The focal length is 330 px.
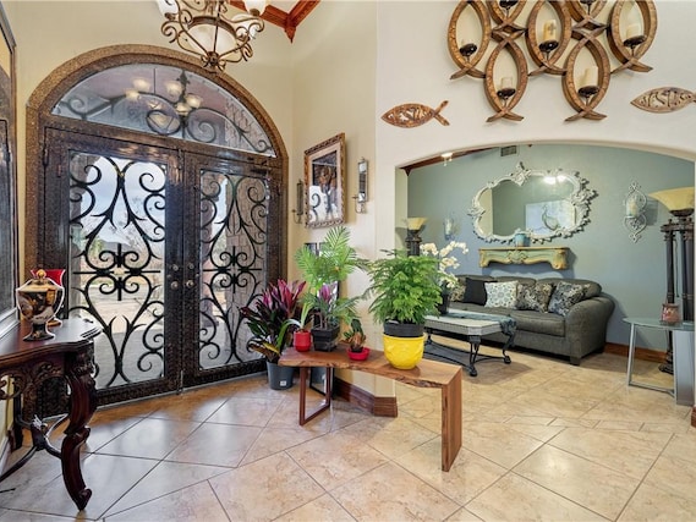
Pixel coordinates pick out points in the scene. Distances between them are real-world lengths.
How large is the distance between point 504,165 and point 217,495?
602 cm

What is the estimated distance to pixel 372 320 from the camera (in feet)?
9.12

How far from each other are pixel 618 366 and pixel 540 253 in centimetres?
183

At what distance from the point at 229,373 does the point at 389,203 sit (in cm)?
230

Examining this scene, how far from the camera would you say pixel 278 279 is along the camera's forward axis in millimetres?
3604

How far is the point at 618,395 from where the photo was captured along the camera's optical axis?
320 cm

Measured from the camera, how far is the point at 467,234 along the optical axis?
20.8ft

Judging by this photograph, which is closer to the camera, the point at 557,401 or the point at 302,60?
the point at 557,401

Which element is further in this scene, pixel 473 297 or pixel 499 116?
pixel 473 297

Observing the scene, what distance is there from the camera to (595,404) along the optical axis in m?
3.00

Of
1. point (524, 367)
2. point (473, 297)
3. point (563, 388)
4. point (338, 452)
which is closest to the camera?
point (338, 452)

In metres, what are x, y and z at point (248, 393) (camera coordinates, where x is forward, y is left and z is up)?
(3.07, 0.93, -1.23)

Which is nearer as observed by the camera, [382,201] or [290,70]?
[382,201]

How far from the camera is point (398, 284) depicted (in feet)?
7.07

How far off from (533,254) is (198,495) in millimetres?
5346

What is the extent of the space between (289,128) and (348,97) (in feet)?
3.16

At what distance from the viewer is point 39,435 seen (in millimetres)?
1866

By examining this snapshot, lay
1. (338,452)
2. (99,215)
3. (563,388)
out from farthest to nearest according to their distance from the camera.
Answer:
(563,388) → (99,215) → (338,452)

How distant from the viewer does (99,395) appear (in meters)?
2.66

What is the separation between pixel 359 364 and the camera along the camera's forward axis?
2312 mm

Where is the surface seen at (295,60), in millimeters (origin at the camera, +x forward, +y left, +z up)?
(3708, 597, 2246)

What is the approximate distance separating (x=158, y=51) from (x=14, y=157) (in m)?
1.50

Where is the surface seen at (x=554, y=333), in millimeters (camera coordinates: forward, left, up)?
(4161, -2501, -875)
